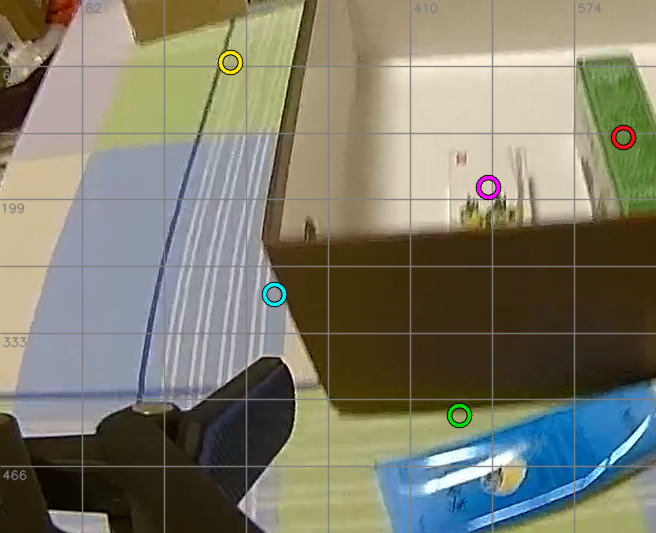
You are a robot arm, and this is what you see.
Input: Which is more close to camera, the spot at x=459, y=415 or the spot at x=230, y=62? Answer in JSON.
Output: {"value": "spot at x=459, y=415"}
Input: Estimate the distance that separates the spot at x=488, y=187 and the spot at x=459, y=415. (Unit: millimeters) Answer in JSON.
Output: {"value_mm": 113}
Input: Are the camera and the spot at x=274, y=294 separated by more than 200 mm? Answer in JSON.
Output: {"value": true}
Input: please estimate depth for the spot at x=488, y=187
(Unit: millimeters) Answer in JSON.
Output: {"value_mm": 361}
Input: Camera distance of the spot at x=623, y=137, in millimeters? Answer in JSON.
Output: {"value_mm": 322}
